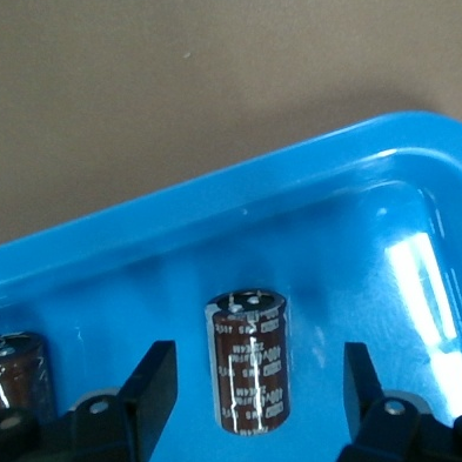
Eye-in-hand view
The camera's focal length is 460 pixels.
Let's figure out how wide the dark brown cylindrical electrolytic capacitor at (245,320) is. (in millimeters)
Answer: That'd be about 26 millimeters.
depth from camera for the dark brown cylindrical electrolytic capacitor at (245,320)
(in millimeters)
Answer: That's 153 millimeters.
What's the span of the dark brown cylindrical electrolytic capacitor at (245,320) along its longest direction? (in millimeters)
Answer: Roughly 50 millimeters at its longest.
